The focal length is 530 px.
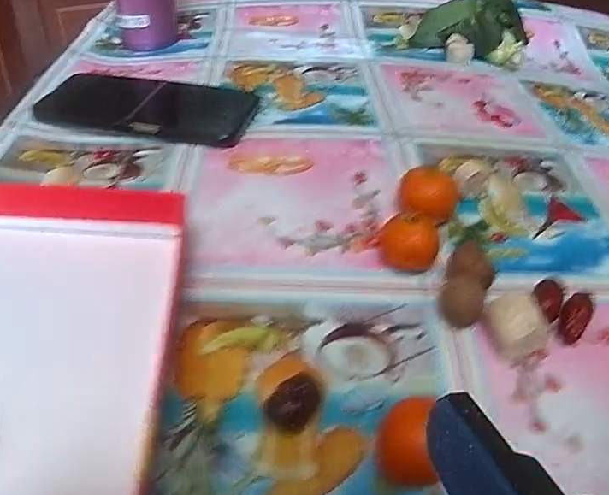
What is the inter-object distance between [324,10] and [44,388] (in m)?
0.522

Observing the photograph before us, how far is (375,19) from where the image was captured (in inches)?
22.12

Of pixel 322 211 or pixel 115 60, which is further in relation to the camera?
pixel 115 60

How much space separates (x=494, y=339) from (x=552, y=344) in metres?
0.034

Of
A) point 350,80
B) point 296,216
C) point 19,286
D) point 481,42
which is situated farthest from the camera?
point 481,42

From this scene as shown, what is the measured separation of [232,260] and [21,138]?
0.667 ft

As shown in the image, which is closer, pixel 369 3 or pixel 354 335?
pixel 354 335

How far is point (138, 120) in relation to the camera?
351 mm

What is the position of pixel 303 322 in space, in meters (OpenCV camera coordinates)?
(0.000, 0.034, 0.240)

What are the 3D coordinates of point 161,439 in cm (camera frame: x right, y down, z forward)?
(-5.4, 7.5, 18.9)

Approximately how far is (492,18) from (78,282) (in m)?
0.466

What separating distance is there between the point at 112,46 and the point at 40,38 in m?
1.036

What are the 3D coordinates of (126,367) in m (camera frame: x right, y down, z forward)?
(-0.073, 0.050, 0.206)

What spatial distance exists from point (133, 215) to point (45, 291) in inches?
2.46

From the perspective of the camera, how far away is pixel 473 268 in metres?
0.247

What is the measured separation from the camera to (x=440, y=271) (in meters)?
0.270

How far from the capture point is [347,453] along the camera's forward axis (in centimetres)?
19.1

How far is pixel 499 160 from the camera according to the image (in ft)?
1.170

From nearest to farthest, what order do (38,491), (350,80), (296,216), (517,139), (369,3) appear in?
(38,491), (296,216), (517,139), (350,80), (369,3)

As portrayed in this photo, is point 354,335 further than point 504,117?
No

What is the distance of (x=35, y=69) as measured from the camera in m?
1.350

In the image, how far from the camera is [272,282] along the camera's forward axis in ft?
0.846

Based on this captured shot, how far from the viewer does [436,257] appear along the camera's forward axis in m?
0.263
